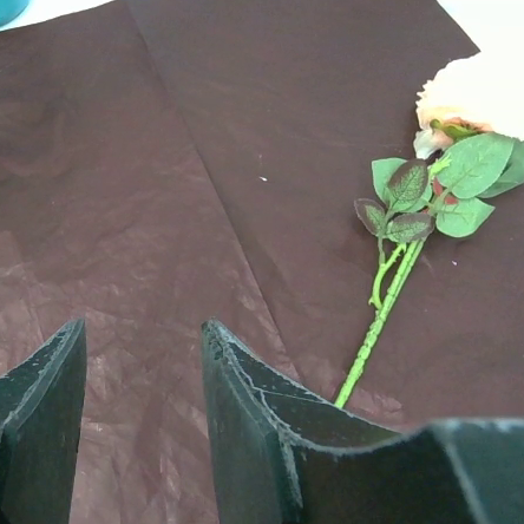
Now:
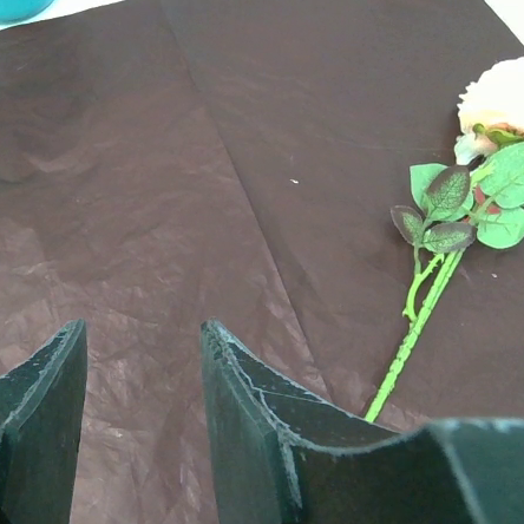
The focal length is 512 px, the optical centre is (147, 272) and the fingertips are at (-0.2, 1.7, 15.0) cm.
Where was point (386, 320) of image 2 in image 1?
[354, 309]
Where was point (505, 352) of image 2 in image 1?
[466, 335]
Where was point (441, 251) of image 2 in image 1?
[404, 241]
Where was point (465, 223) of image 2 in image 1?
[425, 214]
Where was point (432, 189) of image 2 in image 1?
[393, 182]
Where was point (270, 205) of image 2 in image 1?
[240, 202]
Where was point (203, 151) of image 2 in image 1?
[174, 152]
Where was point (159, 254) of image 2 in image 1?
[134, 252]
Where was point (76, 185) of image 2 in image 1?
[51, 188]
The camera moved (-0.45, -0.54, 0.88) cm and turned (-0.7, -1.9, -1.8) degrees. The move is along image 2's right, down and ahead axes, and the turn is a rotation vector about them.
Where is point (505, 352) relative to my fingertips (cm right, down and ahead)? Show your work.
In image 1: (466, 335)
Lens distortion: small
Corrected for the turn = (466, 335) rotated by (0.7, 1.9, 1.8) degrees = (487, 340)
Parallax in x = 487 - 505 = -18 px
Pixels from centre = 487 - 147 = 340 px
Depth = (focal length * move right - pixels from centre * move ahead) / parallax = (512 * (-0.45) - 340 * 0.88) / (-18) = (-230.4 - 299.2) / (-18) = -529.6 / (-18) = 29.4 cm
Right of the camera: about 20.8 cm
Down from the camera: about 4.7 cm
From the fingertips = (right, down, depth) - fingertips = (20.8, 4.7, 29.4) - (-0.2, 1.7, 15.0) = (21.0, 3.0, 14.4) cm
Would closing now pinch that exact spot? no
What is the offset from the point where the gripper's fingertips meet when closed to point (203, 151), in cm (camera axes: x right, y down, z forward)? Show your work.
In image 1: (174, 152)
Lens distortion: small
Corrected for the turn = (174, 152) rotated by (0.7, 1.9, 1.8) degrees = (195, 146)
Parallax in x = 195 - 203 = -8 px, too small to triangulate
Depth: about 36.8 cm
Right of the camera = (x - centre x) * depth / focal length = (203 - 147) * 36.8 / 512 = 4.0 cm
Down from the camera = (y - centre y) * depth / focal length = (151 - 272) * 36.8 / 512 = -8.7 cm
From the fingertips = (right, down, depth) - fingertips = (4.0, -8.7, 36.8) - (-0.2, 1.7, 15.0) = (4.2, -10.4, 21.8) cm
Would closing now pinch that exact spot? no
